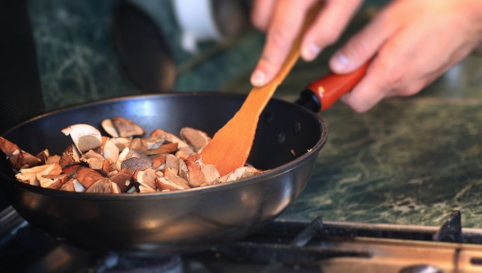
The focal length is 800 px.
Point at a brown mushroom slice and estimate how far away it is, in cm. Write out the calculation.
Position in the image: (84, 136)
Opposite edges: (63, 128), (101, 143)
Apparent span = sqrt((101 - 63)^2 + (143 - 128)^2) = 41 px
Real span: about 3.5 cm
Distance from the camera = focal length * real span / apparent span = 800 * 3.5 / 41 = 68.3 cm
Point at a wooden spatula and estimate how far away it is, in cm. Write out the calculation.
Position in the image: (249, 114)
Opposite edges: (216, 166), (320, 5)
Apparent span = sqrt((320 - 216)^2 + (166 - 5)^2) = 192 px
Real span: about 17.1 cm
Distance from the camera = focal length * real span / apparent span = 800 * 17.1 / 192 = 71.3 cm
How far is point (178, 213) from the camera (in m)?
0.57
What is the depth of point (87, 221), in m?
0.57
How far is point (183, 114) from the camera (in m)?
0.77
